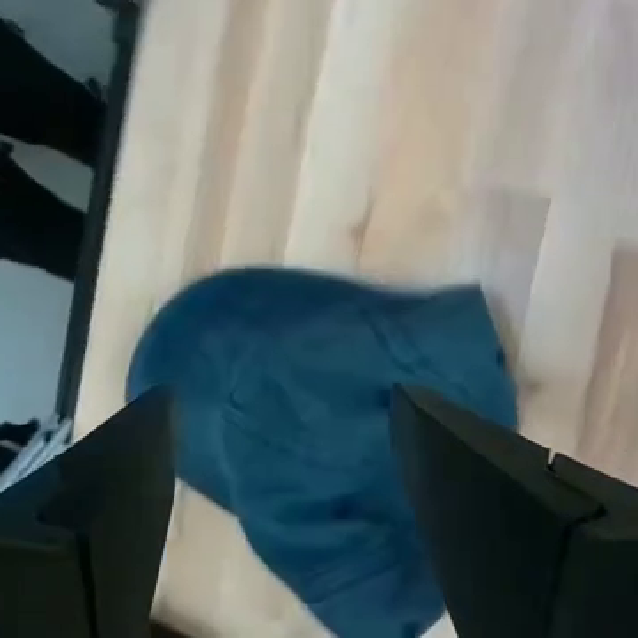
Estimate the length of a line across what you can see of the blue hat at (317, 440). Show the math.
Real size ≈ 16.8 cm
Endpoints: (303, 599), (333, 278)
Size in the image = √((333 - 303)² + (599 - 278)²) = 322 px
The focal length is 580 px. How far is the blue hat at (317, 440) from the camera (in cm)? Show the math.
Distance = focal length × real size / size in the image = 580 × 16.8 / 322 = 30.3 cm
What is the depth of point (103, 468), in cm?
7.0
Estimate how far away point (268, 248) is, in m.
0.352
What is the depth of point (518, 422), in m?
0.273
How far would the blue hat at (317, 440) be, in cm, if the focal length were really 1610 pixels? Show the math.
Distance = focal length × real size / size in the image = 1610 × 16.8 / 322 = 84.0 cm
